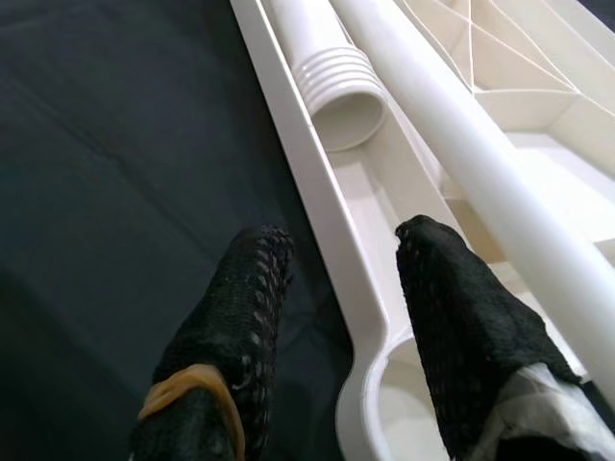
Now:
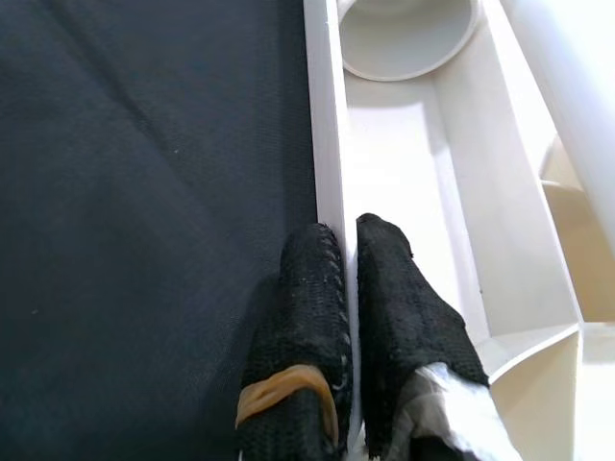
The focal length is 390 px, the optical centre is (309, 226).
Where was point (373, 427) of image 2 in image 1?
on the gripper
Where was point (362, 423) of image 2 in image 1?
on the gripper
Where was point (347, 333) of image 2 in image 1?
on the gripper
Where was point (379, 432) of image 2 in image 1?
on the gripper
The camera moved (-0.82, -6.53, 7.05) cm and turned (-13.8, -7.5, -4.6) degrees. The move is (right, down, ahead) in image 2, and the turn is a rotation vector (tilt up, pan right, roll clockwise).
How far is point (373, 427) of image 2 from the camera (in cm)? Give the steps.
Same point in image 1: it moves with the camera, so can't triangulate
Estimated depth ≈ 6.5 cm
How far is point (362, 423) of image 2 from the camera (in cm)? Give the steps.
Same point in image 1: it moves with the camera, so can't triangulate
Estimated depth ≈ 7.0 cm
